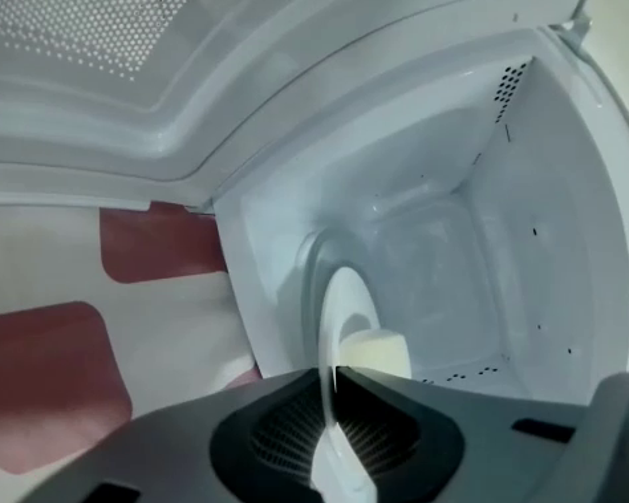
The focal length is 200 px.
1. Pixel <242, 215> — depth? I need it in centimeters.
That's 12.1 centimeters.
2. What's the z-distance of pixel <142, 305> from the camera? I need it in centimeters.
Looks like 9.2 centimeters.
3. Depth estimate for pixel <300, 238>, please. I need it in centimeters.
Pixel <300, 238> sits about 15.6 centimeters away.
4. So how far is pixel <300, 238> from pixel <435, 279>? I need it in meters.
Around 0.245 meters.
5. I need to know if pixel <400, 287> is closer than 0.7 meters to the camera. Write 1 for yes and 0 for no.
1
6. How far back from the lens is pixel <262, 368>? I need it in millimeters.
I'd estimate 115 millimeters.
